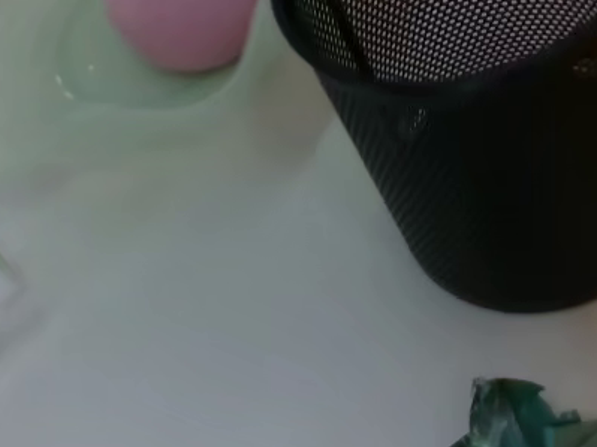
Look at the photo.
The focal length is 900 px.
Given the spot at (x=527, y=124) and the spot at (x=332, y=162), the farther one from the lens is the spot at (x=332, y=162).
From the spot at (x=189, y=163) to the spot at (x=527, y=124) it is 16.6 centimetres.
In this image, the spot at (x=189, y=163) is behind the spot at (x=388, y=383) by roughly 6.9 centimetres.
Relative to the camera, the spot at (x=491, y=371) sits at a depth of 24.2 centimetres.
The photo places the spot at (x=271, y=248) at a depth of 28.8 centimetres.
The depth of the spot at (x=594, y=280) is 23.3 centimetres.
